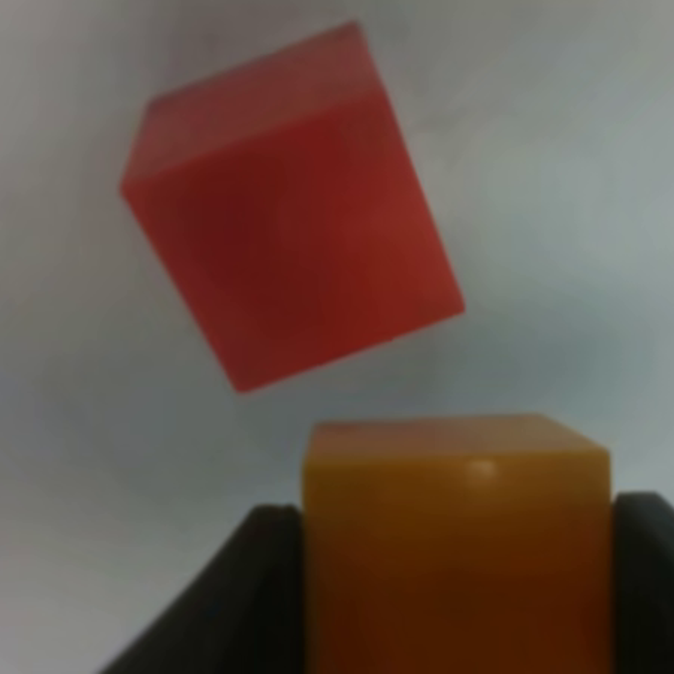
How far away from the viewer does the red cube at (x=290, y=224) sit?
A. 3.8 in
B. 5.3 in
B
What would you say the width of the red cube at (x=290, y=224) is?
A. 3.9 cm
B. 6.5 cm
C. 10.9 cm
A
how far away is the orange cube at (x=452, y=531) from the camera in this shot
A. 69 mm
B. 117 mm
B
